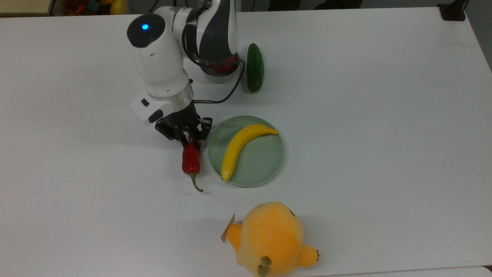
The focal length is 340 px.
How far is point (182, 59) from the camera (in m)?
0.646
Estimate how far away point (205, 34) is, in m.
0.632
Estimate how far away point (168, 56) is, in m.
0.601
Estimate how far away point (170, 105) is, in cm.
67.9
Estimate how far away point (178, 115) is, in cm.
72.0
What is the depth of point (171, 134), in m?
0.833
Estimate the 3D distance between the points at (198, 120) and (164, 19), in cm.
25.1
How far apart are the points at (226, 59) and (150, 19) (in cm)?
15.8
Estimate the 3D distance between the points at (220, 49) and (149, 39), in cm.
13.3
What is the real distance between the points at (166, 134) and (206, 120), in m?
0.106
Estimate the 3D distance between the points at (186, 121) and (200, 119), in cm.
4.6
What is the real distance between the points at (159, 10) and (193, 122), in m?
0.246
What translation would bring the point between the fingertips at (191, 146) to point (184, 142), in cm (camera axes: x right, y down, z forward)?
-1.6, -0.8, -2.1
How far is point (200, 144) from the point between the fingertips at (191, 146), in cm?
3.1
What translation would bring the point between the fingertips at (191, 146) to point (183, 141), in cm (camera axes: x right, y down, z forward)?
-1.6, -1.2, -2.6
